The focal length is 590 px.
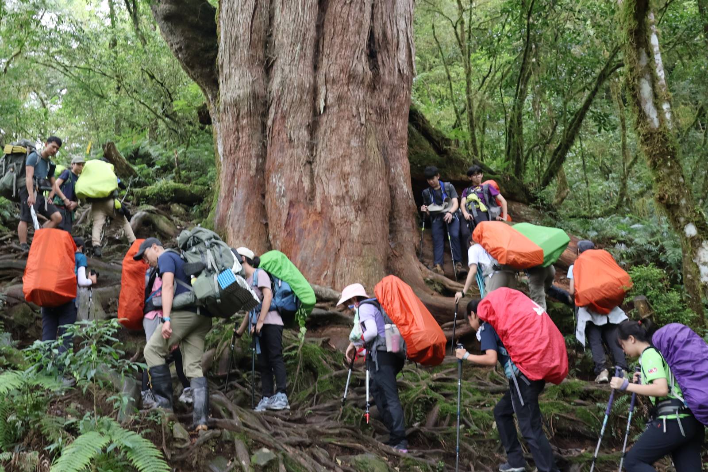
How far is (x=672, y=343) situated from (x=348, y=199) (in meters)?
5.11

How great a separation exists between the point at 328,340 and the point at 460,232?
3.54 m

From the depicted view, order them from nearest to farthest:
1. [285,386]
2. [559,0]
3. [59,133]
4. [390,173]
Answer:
[285,386], [390,173], [559,0], [59,133]

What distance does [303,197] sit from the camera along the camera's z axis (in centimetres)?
904

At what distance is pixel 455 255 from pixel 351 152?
104 inches

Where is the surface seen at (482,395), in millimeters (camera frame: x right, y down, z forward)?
(1549, 1925, 7137)

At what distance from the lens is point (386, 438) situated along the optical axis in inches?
251

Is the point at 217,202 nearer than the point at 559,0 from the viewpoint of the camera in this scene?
Yes

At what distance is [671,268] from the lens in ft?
39.5

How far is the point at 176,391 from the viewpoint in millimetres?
6410

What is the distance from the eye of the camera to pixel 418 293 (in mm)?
8789

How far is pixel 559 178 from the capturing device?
64.4ft

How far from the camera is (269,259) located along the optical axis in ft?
22.0

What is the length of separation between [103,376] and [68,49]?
15.1 m

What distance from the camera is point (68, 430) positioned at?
15.7ft

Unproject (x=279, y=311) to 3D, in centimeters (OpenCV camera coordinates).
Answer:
(-83, 84, 661)

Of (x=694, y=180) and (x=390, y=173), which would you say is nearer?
(x=390, y=173)

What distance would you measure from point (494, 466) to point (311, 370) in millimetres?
2424

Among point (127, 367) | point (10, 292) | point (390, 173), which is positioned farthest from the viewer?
point (390, 173)

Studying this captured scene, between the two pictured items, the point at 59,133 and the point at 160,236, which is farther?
the point at 59,133

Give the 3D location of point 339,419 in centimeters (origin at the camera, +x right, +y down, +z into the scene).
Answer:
(-16, 202, 652)

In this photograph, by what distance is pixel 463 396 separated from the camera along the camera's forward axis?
23.4ft

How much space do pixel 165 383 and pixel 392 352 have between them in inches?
88.4
